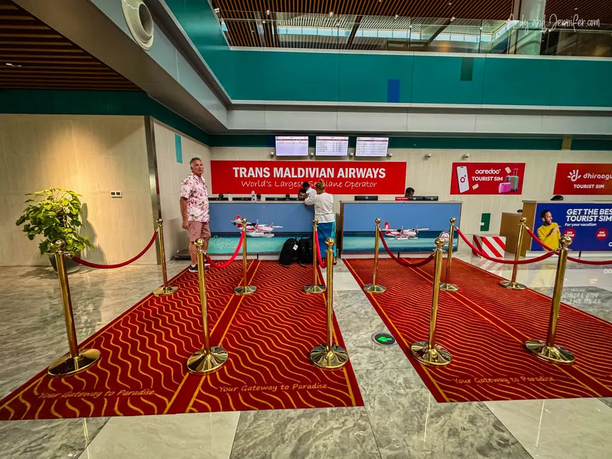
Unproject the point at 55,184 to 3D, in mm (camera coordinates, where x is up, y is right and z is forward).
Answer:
(776, -4371, 4727)

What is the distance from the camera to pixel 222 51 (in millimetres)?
5352

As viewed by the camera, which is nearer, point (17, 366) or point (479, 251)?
point (17, 366)

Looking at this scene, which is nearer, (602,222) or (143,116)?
(143,116)

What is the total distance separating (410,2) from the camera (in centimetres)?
634

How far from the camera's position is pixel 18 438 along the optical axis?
1.56 meters

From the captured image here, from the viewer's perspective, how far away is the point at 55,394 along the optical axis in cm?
190

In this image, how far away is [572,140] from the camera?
765 centimetres

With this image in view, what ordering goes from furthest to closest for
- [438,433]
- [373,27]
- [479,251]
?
[373,27] > [479,251] > [438,433]

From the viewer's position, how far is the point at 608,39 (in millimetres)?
6641

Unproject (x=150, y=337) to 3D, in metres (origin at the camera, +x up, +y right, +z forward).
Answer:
(-1.05, -1.49, 2.61)

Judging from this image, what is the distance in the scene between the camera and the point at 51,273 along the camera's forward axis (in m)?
4.59

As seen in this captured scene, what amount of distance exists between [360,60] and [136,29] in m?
5.31

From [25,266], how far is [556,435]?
24.3 ft

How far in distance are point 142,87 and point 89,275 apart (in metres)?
3.10

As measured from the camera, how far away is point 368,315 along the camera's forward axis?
3.05 meters

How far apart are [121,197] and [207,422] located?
4428 millimetres

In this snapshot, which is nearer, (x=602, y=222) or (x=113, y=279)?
(x=113, y=279)

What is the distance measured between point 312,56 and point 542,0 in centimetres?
553

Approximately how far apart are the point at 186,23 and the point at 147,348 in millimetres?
3779

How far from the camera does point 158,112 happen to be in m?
4.74

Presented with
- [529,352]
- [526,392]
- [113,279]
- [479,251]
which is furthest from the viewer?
[113,279]

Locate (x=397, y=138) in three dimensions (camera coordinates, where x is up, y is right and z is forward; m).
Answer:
(2.51, 2.52, 7.46)
